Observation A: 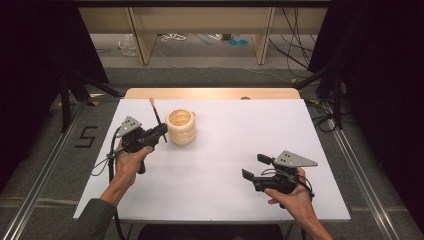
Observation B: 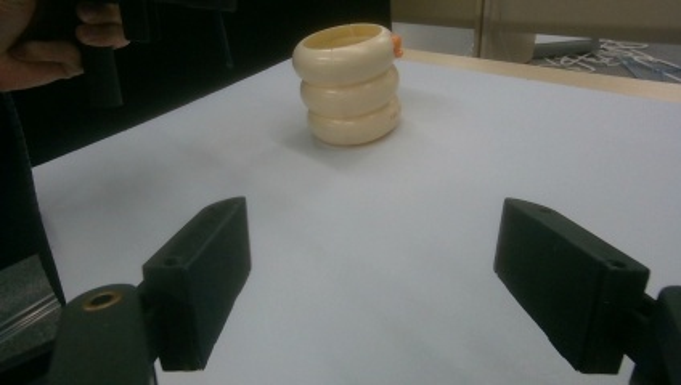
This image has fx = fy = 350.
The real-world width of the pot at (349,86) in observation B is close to 10 cm.
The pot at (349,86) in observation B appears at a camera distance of 32 cm.
